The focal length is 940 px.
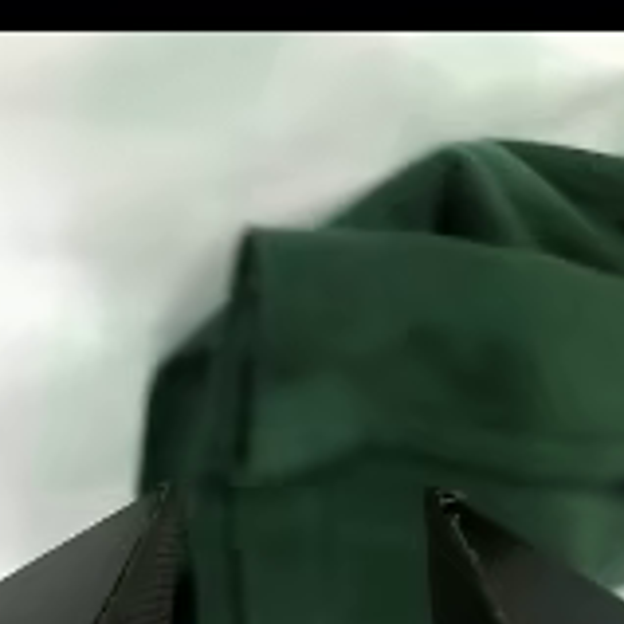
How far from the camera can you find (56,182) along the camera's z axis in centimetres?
19.0

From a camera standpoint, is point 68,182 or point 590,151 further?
point 590,151

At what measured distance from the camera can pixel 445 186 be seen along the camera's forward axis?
0.246 m

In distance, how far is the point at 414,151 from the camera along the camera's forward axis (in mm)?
238

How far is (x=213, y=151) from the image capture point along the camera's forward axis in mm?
207

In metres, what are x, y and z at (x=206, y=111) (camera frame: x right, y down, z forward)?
(-0.023, -0.043, 0.204)

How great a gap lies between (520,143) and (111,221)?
0.117 meters

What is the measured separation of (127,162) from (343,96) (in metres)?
0.055

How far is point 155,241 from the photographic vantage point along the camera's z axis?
205 mm

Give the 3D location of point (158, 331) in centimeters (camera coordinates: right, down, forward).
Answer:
(-3.4, 0.4, 21.1)

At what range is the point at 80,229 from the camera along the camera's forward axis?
0.640ft

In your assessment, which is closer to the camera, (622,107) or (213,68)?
(213,68)

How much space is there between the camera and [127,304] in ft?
0.673

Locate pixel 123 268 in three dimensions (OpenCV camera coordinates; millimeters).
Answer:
(-40, -9, 203)

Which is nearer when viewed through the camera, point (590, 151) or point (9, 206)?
point (9, 206)

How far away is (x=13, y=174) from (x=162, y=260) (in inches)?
1.46

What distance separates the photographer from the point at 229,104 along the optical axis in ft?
0.678

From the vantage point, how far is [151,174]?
0.201 m

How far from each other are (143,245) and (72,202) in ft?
0.060

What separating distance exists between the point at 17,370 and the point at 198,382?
0.138 ft

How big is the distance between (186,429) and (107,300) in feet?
0.123
